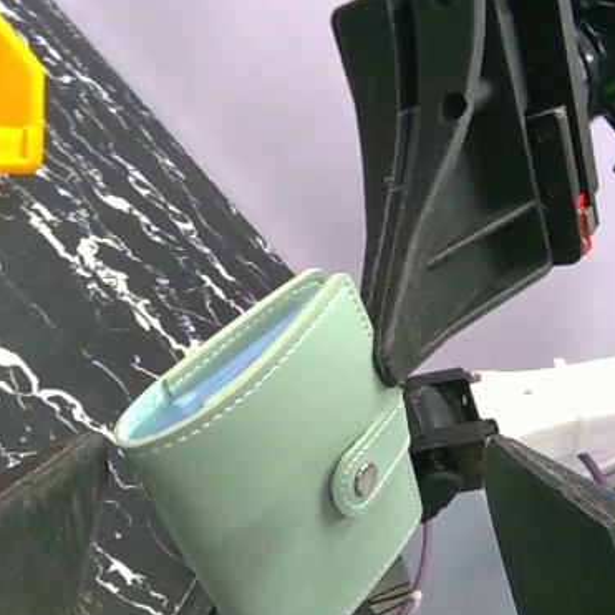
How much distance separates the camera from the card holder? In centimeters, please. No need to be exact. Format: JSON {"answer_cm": 15}
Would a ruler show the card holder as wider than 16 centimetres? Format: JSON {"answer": false}
